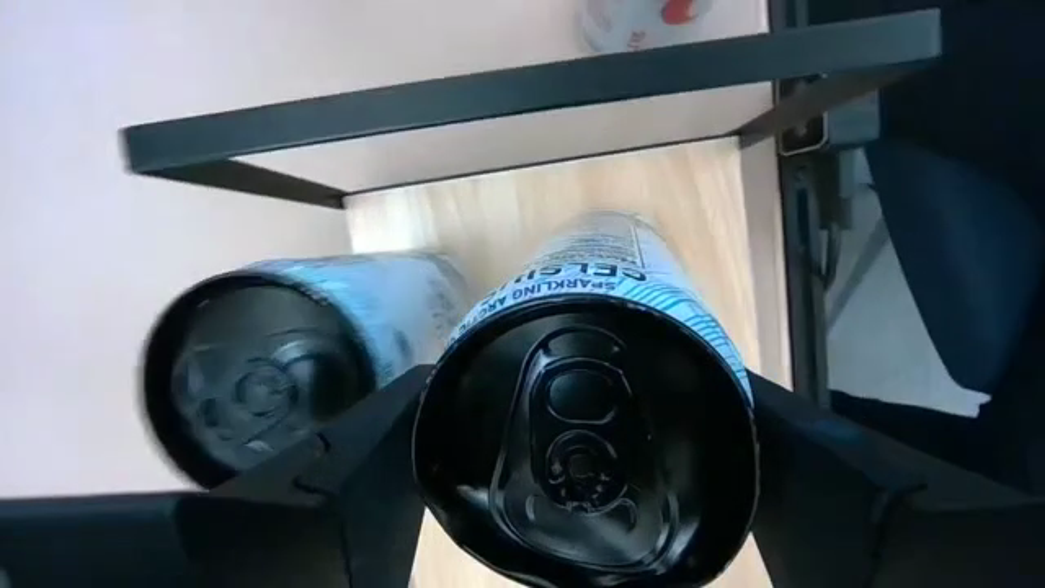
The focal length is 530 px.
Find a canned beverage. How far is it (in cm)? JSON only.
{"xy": [288, 335], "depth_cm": 11.8}
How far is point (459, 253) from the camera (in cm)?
27.7
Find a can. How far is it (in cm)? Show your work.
Position in the image: (585, 448)
Edges: (422, 399), (750, 399)
Size in the image = 750 − 422 = 328 px
True size ≈ 5.1 cm
Distance from the camera = focal length × true size ÷ size in the image = 530 × 5.1 ÷ 328 = 8.2 cm
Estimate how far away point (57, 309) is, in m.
0.33
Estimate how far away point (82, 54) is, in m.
0.33
